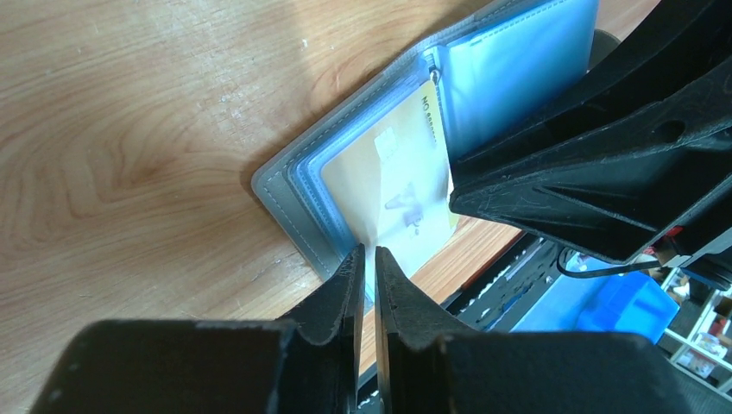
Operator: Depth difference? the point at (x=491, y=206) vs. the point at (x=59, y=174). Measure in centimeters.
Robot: It's 7.7 centimeters deeper.
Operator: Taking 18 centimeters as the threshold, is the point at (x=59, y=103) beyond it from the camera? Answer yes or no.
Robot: no
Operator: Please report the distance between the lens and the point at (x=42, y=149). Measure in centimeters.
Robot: Close to 8.0 centimeters.
